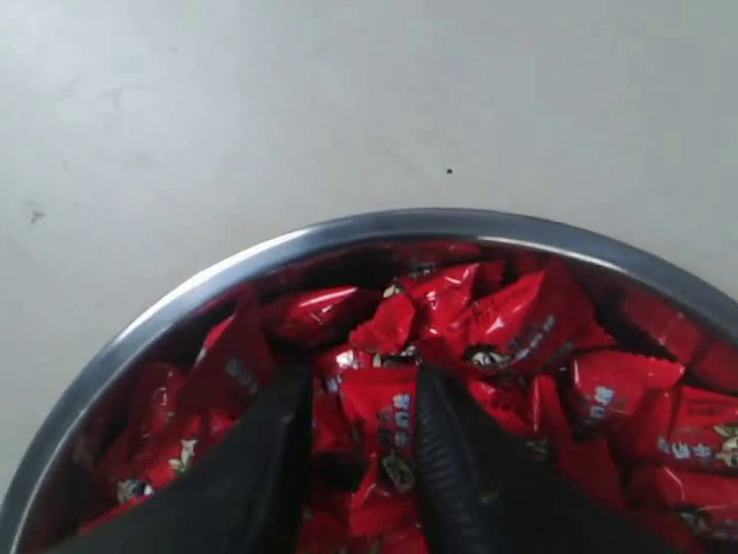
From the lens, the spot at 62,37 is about 20 cm away.
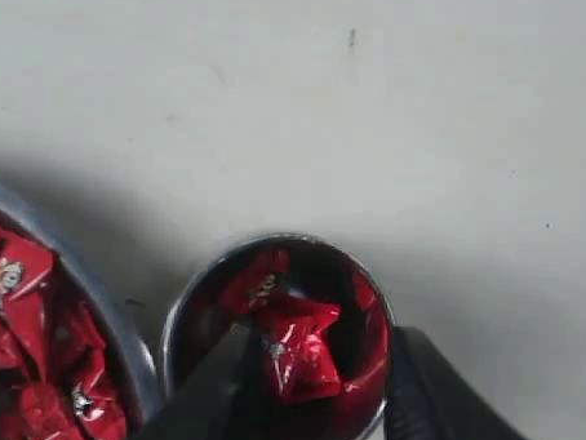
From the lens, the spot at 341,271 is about 20 cm away.
